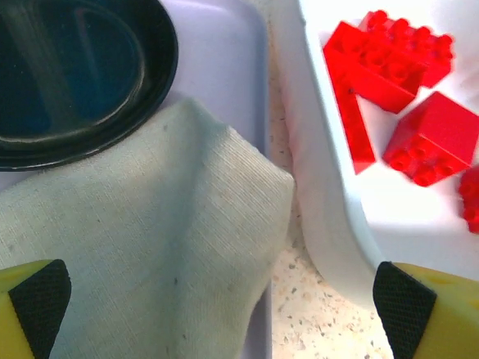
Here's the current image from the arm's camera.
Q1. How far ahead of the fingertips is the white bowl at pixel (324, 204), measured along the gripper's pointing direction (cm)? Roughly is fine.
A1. Roughly 4 cm

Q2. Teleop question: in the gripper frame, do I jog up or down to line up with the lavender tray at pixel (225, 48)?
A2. Up

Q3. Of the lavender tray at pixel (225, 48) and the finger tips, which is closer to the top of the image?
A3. The lavender tray at pixel (225, 48)

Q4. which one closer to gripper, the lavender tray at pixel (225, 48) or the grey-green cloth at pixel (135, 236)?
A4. The grey-green cloth

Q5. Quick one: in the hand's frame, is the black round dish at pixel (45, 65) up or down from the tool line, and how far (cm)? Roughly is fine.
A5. Up: 4 cm

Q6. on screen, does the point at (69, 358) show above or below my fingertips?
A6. Below

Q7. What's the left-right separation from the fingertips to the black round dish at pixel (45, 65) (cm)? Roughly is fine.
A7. Left: 10 cm

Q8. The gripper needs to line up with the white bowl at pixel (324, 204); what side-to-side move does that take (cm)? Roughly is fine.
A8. Right: 4 cm

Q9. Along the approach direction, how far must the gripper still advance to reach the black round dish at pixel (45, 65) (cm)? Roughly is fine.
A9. Roughly 11 cm

